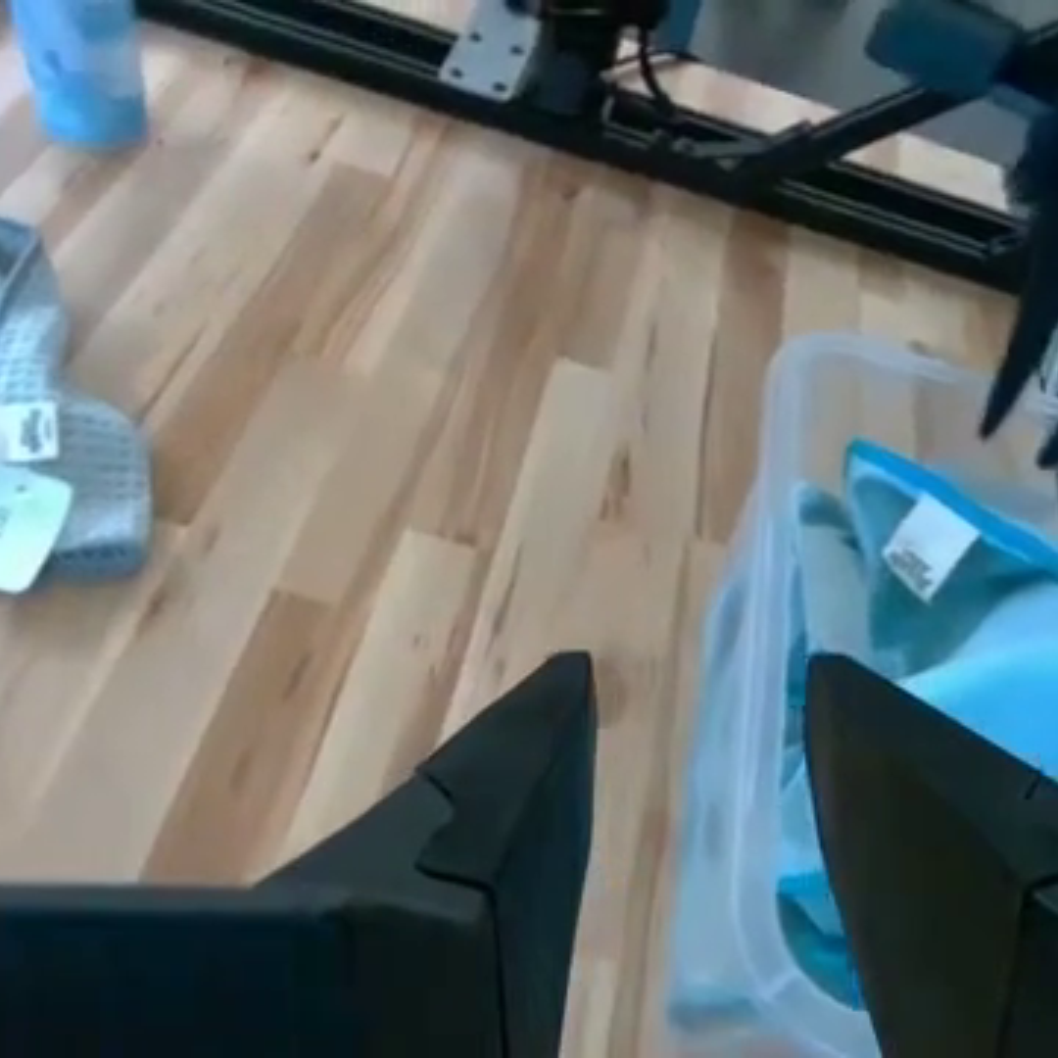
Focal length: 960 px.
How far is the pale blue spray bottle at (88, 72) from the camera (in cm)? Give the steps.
True size ≈ 5.6 cm
Edge pixels: (32, 78), (140, 67)
Size in the image = √((140 - 32)² + (78 - 67)²) = 109 px
Depth = focal length · true size / size in the image = 960 · 5.6 / 109 = 49.3 cm
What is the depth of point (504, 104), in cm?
65.0
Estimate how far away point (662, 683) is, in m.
0.437
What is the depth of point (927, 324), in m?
0.654
